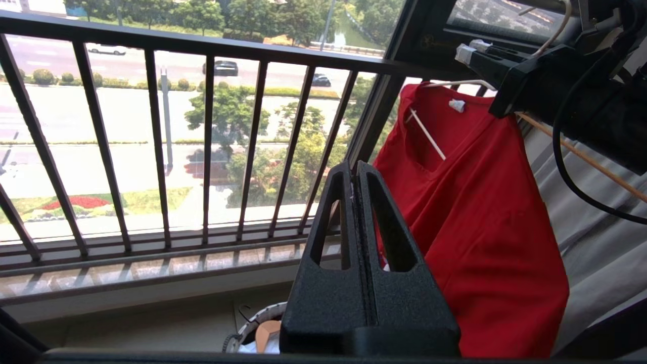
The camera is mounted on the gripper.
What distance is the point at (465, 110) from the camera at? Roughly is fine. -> Maybe 18 inches.
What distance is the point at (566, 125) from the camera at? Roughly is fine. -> Maybe 12 inches.
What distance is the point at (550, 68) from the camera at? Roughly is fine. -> Maybe 13 inches.
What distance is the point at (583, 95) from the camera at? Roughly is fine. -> Maybe 12 inches.
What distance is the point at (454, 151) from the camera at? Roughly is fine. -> Maybe 19 inches.
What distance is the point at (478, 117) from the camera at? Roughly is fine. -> Maybe 18 inches.
